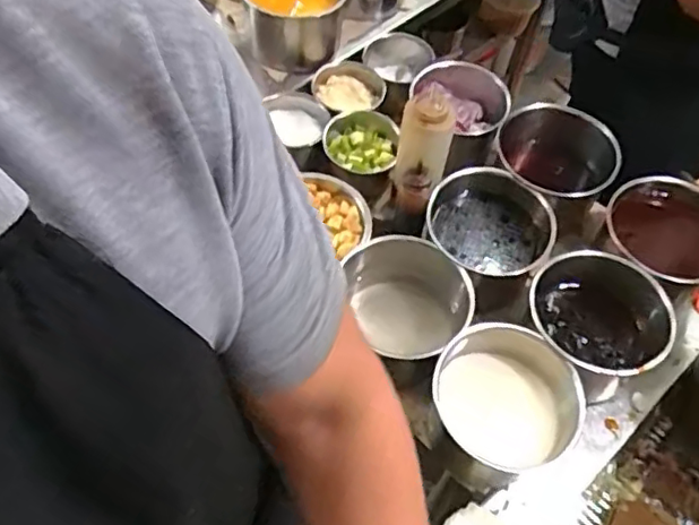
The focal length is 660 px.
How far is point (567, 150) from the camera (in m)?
0.947
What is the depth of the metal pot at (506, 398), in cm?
80.3
